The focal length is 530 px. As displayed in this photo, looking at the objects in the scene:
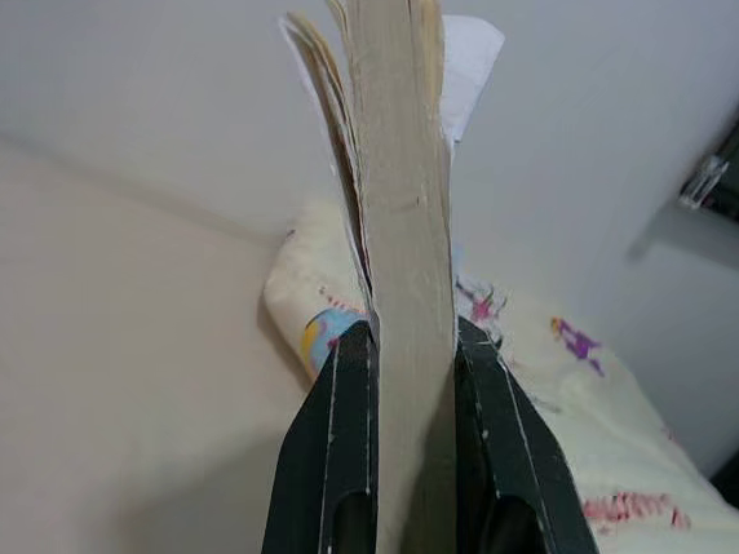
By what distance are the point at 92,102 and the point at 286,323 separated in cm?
51.3

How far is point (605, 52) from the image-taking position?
0.810 metres

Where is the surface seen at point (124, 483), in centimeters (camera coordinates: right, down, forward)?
(-18.0, 15.2, 39.1)

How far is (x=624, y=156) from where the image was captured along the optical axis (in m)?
0.874

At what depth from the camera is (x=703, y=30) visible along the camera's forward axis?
2.649ft

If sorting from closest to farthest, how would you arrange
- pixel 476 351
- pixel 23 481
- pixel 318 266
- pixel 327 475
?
pixel 327 475, pixel 476 351, pixel 23 481, pixel 318 266

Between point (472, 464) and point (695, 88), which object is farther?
point (695, 88)

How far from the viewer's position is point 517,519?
6.6 centimetres

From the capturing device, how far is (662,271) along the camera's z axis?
0.978 meters

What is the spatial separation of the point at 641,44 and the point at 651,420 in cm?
58.8

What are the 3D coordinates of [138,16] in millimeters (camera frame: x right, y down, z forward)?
(-345, -391, 783)

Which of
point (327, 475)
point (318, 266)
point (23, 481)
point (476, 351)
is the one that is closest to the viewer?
point (327, 475)

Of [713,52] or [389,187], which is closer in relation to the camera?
[389,187]

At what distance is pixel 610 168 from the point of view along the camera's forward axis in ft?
2.888

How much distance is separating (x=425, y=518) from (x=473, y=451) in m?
0.015

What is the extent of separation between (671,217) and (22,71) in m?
1.096

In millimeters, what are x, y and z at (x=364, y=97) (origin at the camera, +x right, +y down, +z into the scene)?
(-1, -37, 108)

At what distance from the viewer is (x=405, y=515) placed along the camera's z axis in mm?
81

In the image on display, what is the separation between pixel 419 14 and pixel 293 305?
52.9cm

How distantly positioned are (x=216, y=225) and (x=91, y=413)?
0.483 metres

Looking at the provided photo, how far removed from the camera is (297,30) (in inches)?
4.57

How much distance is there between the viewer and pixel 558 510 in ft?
0.212

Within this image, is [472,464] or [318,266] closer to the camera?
[472,464]
